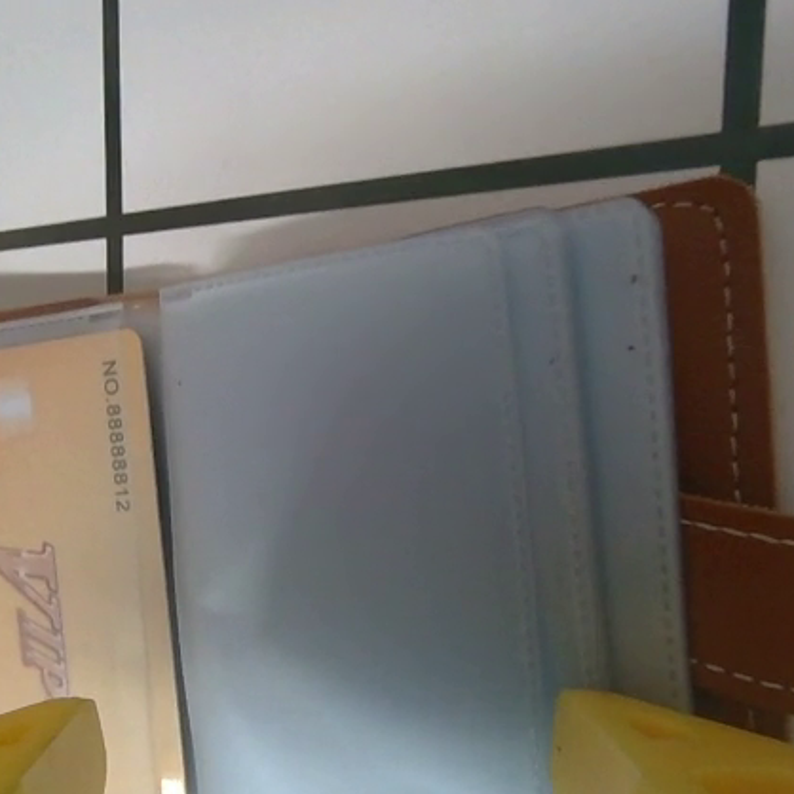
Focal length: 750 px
Q: If grasping right here misses the pale orange credit card at (46, 584), should the retry be further to the left or right in the camera view?
A: Left.
Q: To spot the pale orange credit card at (46, 584) near the beginning of an edge-to-edge sweep of the photo, should the sweep begin at the right or left edge?
A: Left.
Q: Suppose another picture is butted against this photo's right edge. Is the card holder at (728, 565) nearer that shared border than the opposite edge?
A: Yes.
